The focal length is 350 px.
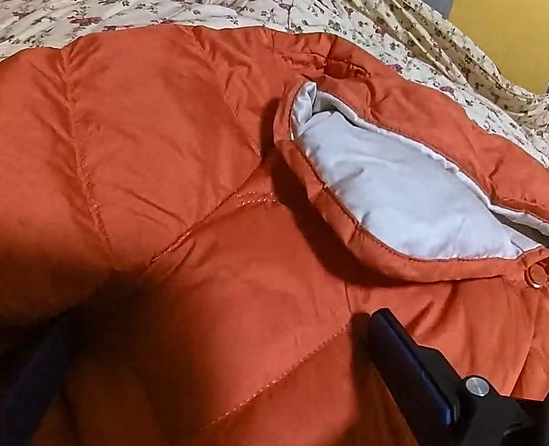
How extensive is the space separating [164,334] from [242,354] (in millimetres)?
22

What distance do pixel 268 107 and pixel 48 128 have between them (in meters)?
0.102

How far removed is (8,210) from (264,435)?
0.315 ft

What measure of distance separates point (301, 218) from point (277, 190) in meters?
0.016

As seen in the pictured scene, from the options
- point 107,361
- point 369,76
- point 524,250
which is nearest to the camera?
point 107,361

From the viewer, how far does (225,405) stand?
8.3 centimetres

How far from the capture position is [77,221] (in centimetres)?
9.3

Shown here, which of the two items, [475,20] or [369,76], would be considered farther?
[475,20]

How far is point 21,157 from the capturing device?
0.306 feet

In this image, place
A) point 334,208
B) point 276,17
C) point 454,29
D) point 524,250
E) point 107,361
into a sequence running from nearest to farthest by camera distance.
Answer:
point 107,361 → point 334,208 → point 524,250 → point 276,17 → point 454,29

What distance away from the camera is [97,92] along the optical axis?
0.434 ft

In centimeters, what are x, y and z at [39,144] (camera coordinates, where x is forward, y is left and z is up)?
(10.0, 8.1, 2.8)

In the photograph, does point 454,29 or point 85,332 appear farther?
point 454,29

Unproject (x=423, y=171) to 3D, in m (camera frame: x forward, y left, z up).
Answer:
(0.140, -0.064, 0.021)

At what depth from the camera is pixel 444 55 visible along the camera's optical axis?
2.441ft

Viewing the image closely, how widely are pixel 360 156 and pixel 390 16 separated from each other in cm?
82.6

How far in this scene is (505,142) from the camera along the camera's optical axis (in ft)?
0.679

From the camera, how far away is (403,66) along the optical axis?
516mm

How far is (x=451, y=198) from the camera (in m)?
0.134

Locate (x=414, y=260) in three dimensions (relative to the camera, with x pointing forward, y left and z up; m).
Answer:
(0.110, -0.047, -0.012)

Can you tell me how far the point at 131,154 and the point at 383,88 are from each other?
0.144 metres

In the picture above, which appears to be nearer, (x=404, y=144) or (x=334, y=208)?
(x=334, y=208)

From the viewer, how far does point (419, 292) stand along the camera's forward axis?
0.125 meters
